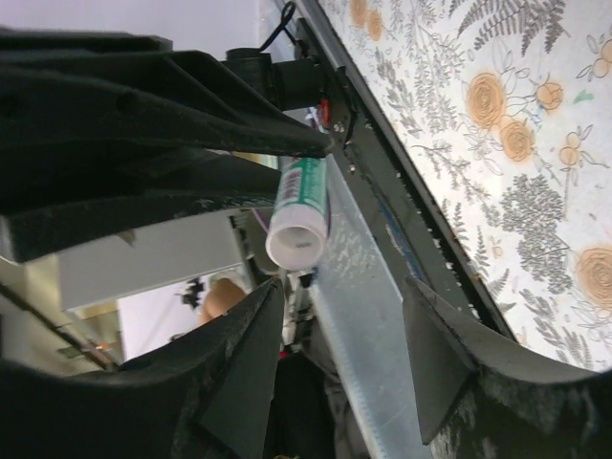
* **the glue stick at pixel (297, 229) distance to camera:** 13.4 centimeters
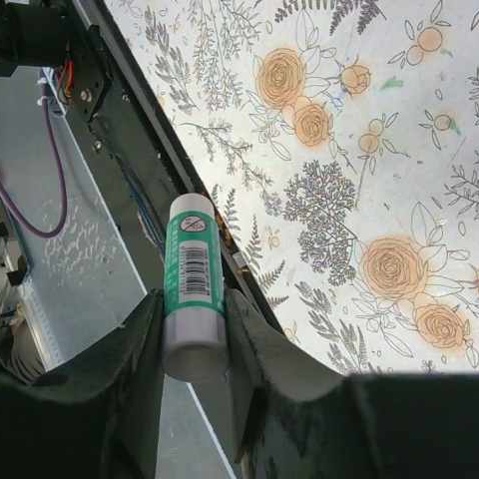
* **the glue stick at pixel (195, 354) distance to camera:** 11.8 centimeters
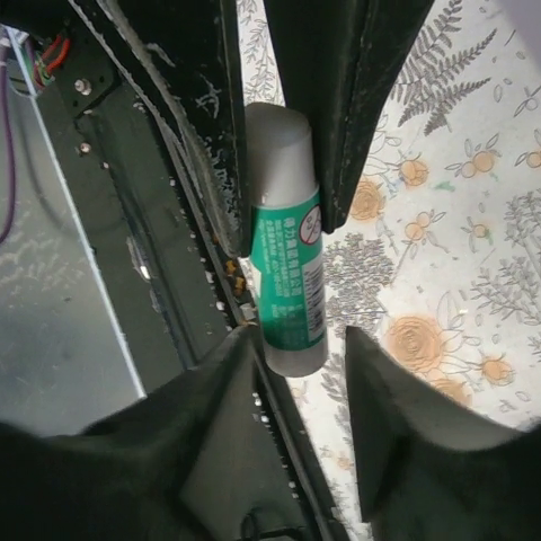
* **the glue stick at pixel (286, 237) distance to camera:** 11.2 centimeters
